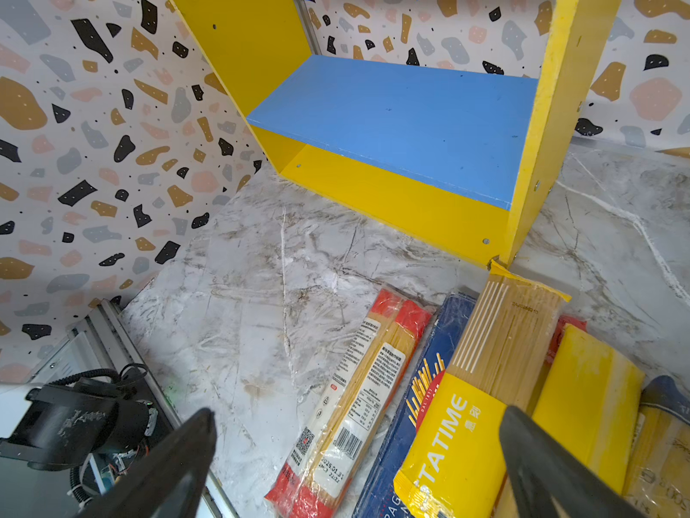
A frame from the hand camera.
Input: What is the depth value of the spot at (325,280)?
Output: 49.2 cm, roughly.
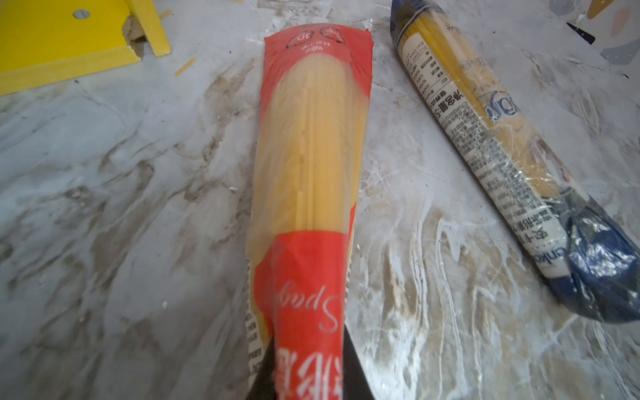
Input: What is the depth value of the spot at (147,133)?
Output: 14.9 cm, roughly.
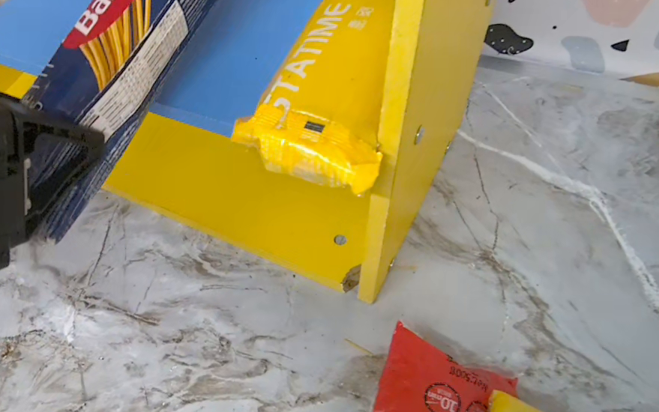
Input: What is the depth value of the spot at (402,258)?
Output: 44.3 cm, roughly.
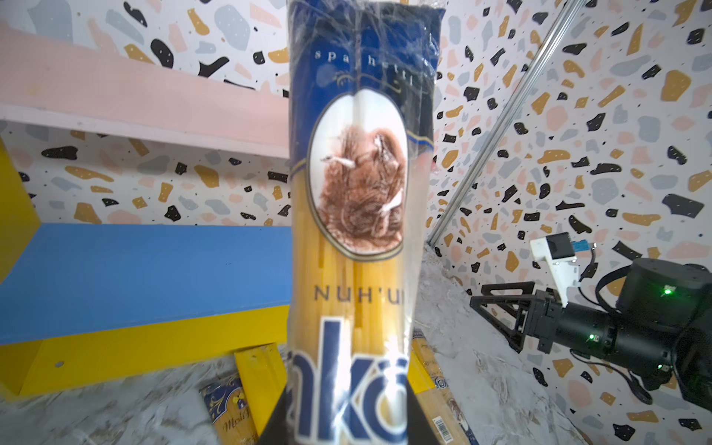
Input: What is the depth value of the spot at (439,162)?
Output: 83.1 cm, roughly.
